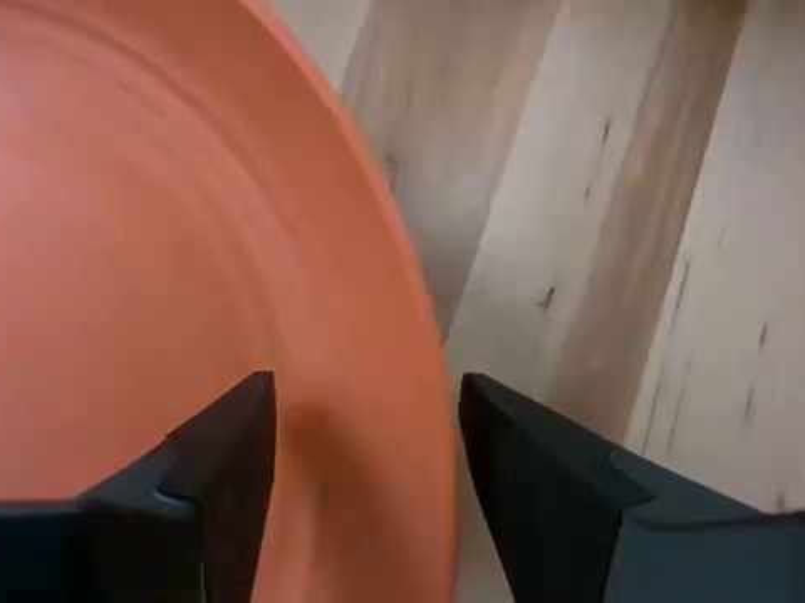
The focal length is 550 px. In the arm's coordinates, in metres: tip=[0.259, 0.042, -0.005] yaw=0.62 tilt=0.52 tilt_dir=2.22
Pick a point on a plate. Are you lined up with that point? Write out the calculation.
Plate: at (99, 235)
Where the gripper would land: (382, 400)
Gap right in the image ~ -0.065 m
Gap up in the image ~ 0.039 m
Image right, in the arm's axes = (cos(yaw), sin(yaw)) = (cos(0.62), sin(0.62)) = (0.814, 0.581)
Image up, in the arm's axes = (-sin(yaw), cos(yaw)) = (-0.581, 0.814)
Move = gap right * image right + gap up * image up = -0.065 * (0.814, 0.581) + 0.039 * (-0.581, 0.814) = (-0.076, -0.006) m
Target = tip + move = (0.259, 0.042) + (-0.076, -0.006) = (0.183, 0.036) m
Length of the move = sqrt((-0.076)**2 + (-0.006)**2) = 0.076 m
Lined up (within 0.02 m)? 0.076 >= 0.02, so no
